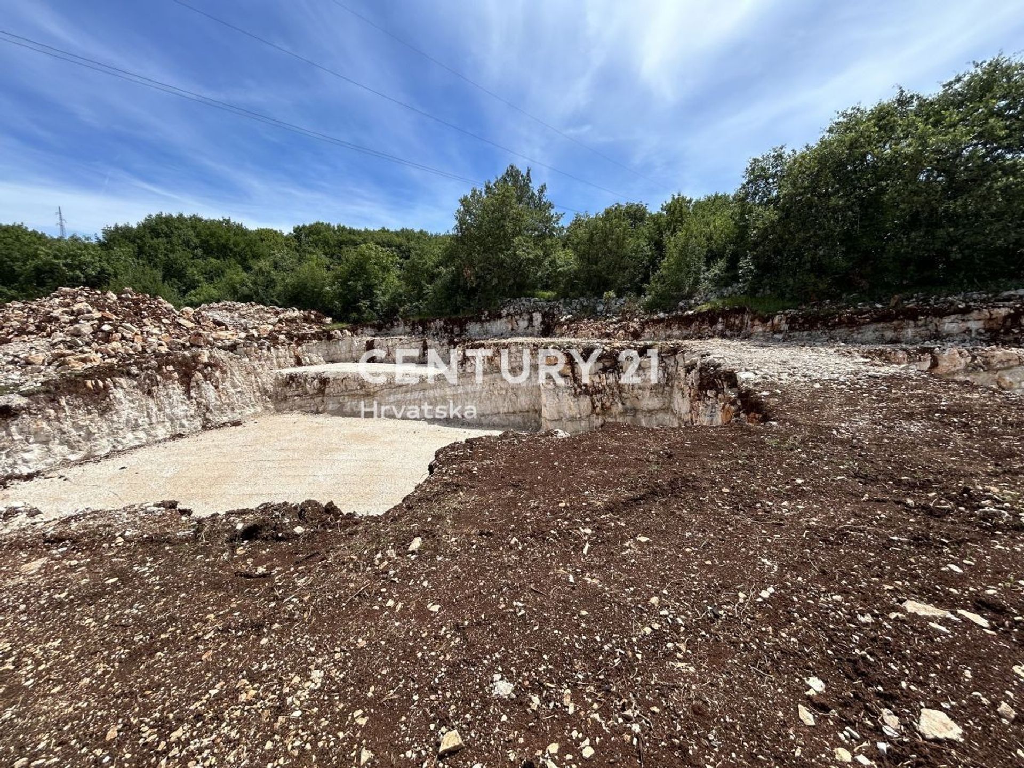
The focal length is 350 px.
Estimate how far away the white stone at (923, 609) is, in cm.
278.1
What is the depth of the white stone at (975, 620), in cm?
266.2
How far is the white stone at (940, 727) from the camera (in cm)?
200.8
